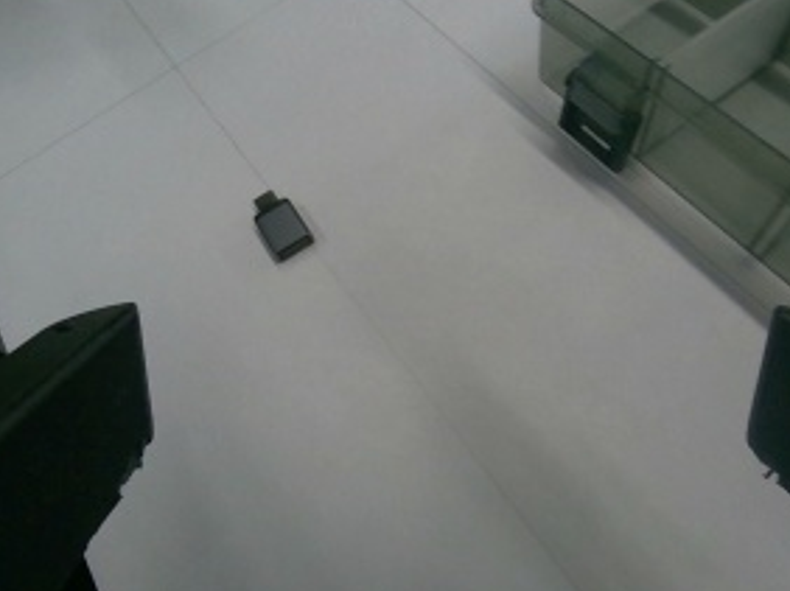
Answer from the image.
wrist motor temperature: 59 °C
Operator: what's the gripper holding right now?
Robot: nothing, the jaws are empty
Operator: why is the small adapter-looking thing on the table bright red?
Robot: It isn't red, it's dark grey and black.
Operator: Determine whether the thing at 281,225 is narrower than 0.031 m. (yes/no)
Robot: Yes.
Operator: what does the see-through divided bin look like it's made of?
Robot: clear plastic, probably
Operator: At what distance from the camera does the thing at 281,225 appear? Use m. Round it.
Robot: 0.21 m.
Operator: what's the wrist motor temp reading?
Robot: The wrist motor is at 59 °C.
